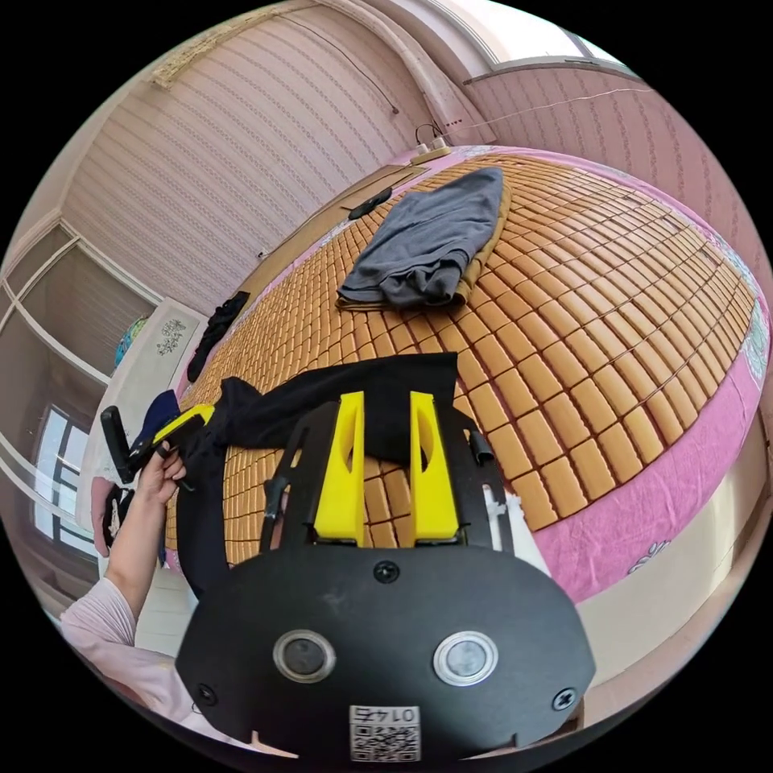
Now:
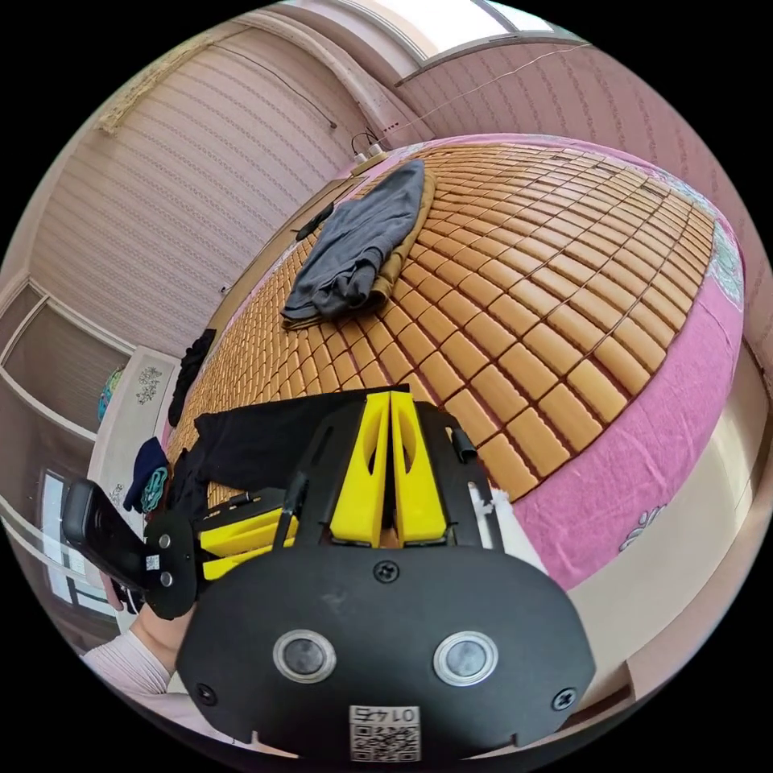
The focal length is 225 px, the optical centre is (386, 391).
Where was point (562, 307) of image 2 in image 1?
[627, 354]
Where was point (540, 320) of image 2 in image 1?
[609, 362]
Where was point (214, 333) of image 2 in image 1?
[247, 296]
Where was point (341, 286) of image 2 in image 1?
[418, 279]
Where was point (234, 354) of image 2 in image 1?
[272, 322]
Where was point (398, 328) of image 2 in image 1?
[475, 335]
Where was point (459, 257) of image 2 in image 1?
[538, 279]
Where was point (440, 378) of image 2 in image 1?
[515, 395]
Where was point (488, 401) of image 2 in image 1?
[557, 425]
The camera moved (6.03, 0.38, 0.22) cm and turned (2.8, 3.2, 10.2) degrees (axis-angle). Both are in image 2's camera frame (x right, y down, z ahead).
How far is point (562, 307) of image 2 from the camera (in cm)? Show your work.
Same point in image 1: (627, 354)
Lens distortion: too large to triangulate
Depth ~ 14.6 cm
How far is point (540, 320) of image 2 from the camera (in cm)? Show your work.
Same point in image 1: (609, 362)
Lens distortion: too large to triangulate
Depth ~ 15.4 cm
